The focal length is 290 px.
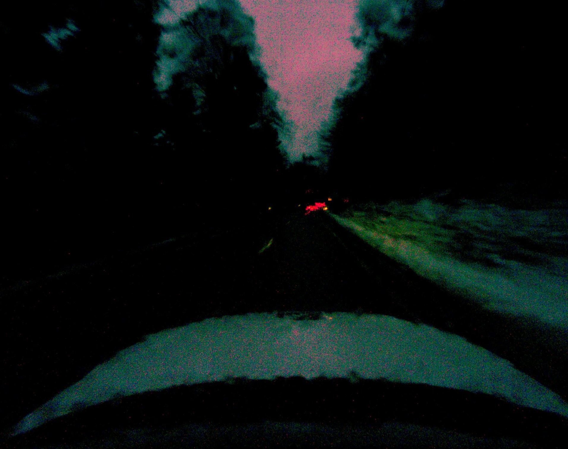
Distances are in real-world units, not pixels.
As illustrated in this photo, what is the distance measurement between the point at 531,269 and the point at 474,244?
196 cm

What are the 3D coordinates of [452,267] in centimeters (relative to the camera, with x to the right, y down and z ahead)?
(372, 90, 611)

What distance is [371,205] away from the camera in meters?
18.5

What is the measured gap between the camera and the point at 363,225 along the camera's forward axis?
16.4 metres

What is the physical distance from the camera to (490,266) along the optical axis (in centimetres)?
568

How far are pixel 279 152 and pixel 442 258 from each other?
133 feet

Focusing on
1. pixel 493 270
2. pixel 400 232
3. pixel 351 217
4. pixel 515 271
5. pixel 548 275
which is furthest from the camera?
pixel 351 217

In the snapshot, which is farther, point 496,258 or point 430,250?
point 430,250

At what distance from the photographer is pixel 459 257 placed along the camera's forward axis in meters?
6.85

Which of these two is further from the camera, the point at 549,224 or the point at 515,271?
the point at 549,224

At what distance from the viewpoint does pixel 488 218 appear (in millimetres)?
7332

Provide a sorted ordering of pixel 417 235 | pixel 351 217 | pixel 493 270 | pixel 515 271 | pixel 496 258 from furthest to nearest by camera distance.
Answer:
1. pixel 351 217
2. pixel 417 235
3. pixel 496 258
4. pixel 493 270
5. pixel 515 271

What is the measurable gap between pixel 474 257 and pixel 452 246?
1.08 m

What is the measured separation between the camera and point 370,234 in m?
12.4

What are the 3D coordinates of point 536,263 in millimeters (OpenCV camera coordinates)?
(4578, 673, 4973)

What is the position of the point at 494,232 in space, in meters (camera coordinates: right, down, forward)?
(5.08, 0.19, 6.61)

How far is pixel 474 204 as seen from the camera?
27.1 feet

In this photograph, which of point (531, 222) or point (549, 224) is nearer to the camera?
point (549, 224)

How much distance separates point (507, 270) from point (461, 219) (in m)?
3.20

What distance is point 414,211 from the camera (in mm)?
11470

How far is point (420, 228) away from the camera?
32.7 feet

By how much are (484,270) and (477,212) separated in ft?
10.1

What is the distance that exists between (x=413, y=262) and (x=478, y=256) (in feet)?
4.52
